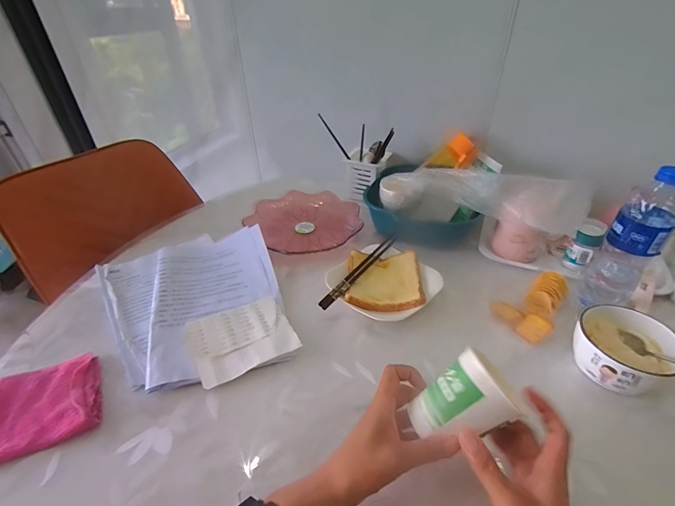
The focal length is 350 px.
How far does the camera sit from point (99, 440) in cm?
38.2

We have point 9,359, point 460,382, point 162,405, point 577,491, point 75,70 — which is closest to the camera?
point 460,382

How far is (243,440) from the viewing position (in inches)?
15.02

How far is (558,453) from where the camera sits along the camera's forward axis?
0.932ft

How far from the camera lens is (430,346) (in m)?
0.488

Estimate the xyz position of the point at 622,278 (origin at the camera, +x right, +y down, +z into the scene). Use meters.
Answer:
(0.404, 0.037, 0.495)

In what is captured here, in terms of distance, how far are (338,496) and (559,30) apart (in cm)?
76.3

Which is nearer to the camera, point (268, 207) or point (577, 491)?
point (577, 491)

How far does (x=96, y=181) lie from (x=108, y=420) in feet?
1.684

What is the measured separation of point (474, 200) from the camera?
58.4 centimetres

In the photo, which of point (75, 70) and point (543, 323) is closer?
point (543, 323)

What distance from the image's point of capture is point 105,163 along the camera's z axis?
28.69 inches

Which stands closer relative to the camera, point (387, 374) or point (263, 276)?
point (387, 374)

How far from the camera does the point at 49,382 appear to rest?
42.5cm

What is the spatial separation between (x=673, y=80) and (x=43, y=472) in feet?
3.370

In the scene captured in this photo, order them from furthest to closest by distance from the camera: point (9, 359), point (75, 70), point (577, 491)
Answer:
point (75, 70) > point (9, 359) > point (577, 491)

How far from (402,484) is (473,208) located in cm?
42.6

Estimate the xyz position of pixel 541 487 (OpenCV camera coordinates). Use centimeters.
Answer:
(15.7, 18.1, 26.6)

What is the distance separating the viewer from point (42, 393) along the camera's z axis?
41.3 cm

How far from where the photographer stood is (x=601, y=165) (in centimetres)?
67.2

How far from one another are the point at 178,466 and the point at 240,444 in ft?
0.214

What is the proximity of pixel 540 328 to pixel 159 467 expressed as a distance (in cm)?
50.0

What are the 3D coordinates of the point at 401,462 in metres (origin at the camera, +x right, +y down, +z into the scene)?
(0.054, 0.179, 0.294)
